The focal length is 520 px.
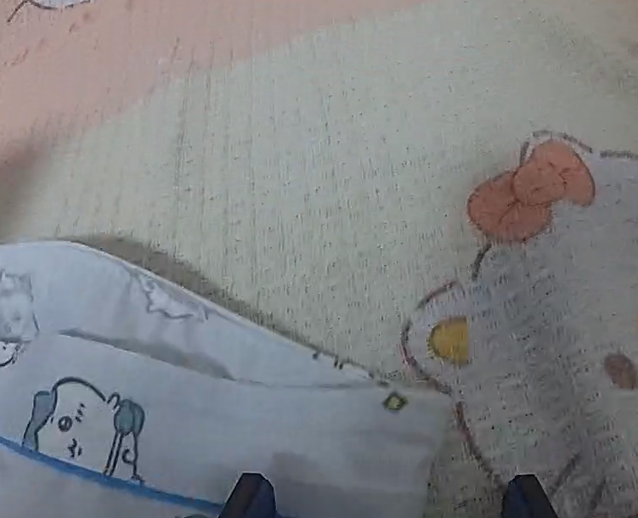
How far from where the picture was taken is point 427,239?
15.1 cm

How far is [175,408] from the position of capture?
13.4 centimetres

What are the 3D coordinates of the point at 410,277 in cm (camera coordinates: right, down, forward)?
(2.6, 0.5, 14.5)

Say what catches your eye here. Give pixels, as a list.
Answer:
- pink-and-cream cat-print quilted blanket [300,156]

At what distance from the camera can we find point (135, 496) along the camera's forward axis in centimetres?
12.2

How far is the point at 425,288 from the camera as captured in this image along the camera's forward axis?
14.2cm

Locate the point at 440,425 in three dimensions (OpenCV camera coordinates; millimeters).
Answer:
(30, 41, 121)

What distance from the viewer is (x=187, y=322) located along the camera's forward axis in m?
0.145

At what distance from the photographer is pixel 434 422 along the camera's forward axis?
122mm

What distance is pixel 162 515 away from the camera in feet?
0.387

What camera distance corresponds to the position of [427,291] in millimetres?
142
